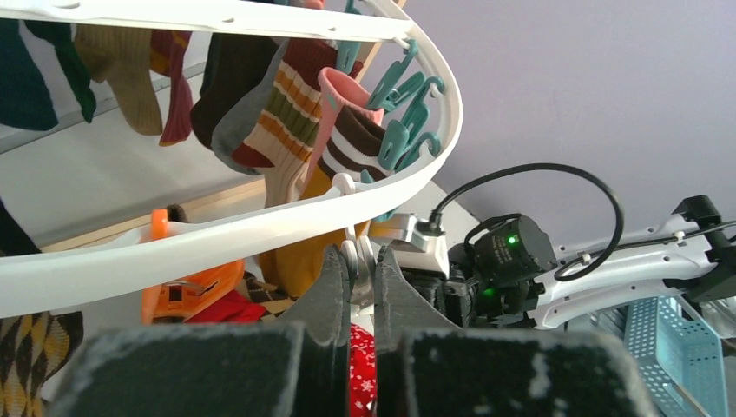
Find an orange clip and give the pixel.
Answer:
(187, 287)

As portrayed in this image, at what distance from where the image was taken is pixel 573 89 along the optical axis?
0.67 m

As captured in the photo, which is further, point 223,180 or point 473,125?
point 473,125

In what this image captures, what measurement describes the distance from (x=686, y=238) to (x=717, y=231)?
0.03 m

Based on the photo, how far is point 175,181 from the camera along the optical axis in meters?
0.60

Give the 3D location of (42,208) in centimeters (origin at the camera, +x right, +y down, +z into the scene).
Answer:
(-44.4, -0.3, 50.0)

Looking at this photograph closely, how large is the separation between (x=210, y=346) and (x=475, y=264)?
376mm

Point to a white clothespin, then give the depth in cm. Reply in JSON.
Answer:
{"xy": [364, 261], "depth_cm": 12.8}

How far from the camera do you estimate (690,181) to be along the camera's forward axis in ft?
2.17

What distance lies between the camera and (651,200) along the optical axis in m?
0.71

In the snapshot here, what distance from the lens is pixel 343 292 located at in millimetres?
99

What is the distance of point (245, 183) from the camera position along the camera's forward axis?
2.113ft

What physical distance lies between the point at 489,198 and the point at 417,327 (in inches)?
36.01

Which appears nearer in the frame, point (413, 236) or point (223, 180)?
point (413, 236)

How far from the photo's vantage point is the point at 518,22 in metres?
0.65

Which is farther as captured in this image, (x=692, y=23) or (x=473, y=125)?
(x=473, y=125)

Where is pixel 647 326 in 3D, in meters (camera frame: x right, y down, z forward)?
(0.634, 0.265, 0.845)

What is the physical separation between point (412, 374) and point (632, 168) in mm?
830

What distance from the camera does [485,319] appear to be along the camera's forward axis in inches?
16.09
